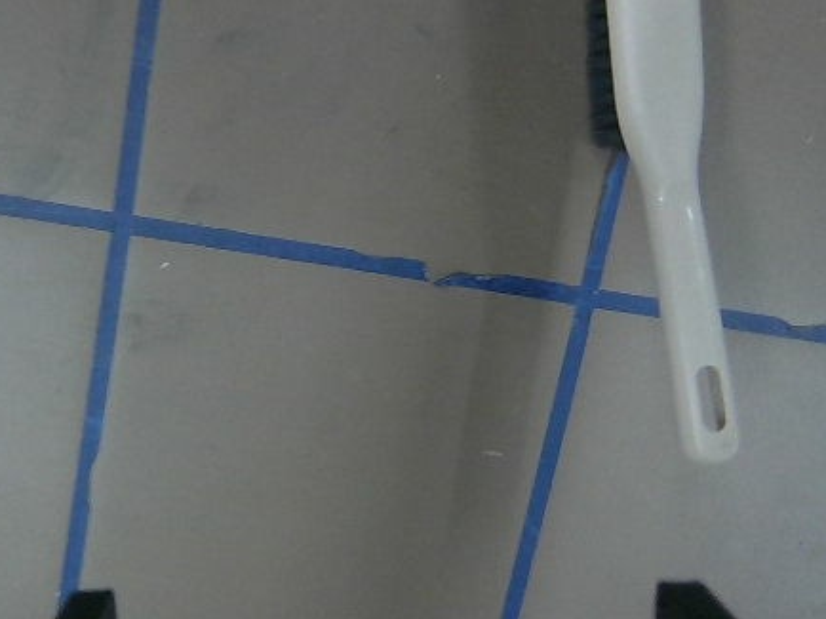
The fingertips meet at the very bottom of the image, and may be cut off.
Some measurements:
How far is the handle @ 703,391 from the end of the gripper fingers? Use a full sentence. The gap from the gripper tips to the handle @ 703,391 is around 0.278 metres.
